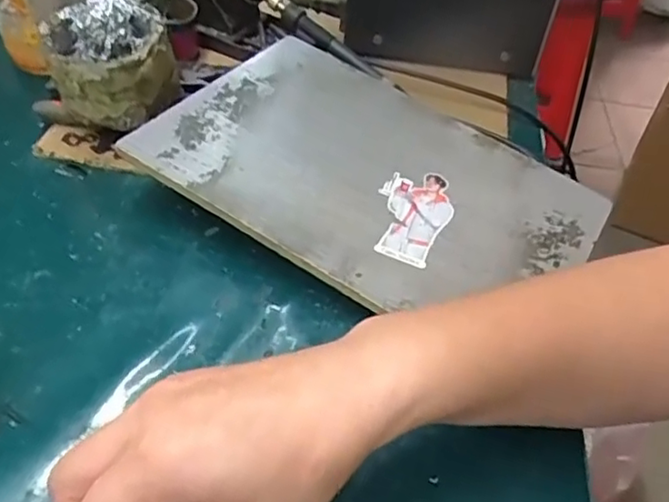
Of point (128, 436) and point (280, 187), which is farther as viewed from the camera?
point (280, 187)

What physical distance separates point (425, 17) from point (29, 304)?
0.43 meters

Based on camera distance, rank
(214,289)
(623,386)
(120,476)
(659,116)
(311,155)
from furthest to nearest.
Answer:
(659,116) > (311,155) > (214,289) > (623,386) > (120,476)

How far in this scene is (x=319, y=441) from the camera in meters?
0.23

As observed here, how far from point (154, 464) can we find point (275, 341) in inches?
6.23

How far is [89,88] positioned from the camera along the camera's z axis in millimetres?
450

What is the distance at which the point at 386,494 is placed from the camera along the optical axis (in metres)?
0.31

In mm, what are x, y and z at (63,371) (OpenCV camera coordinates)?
(-149, 66, 352)

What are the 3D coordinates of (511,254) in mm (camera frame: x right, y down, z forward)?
(119, 2, 413)

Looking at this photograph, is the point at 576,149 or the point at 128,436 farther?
the point at 576,149

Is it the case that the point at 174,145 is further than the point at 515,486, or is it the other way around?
the point at 174,145

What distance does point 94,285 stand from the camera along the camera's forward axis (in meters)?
0.40

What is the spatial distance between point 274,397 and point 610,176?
6.040 ft

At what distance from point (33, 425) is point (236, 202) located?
169 millimetres

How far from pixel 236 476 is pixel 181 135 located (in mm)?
281

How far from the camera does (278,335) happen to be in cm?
37.4

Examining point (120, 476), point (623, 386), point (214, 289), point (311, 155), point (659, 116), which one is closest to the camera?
point (120, 476)

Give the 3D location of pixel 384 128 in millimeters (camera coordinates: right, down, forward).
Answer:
(38, -92, 468)

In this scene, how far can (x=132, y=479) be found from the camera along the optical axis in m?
0.22

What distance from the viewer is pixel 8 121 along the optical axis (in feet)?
1.69

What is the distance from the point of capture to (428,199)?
0.43 meters

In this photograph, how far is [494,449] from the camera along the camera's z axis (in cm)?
31.8

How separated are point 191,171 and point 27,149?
0.16 metres
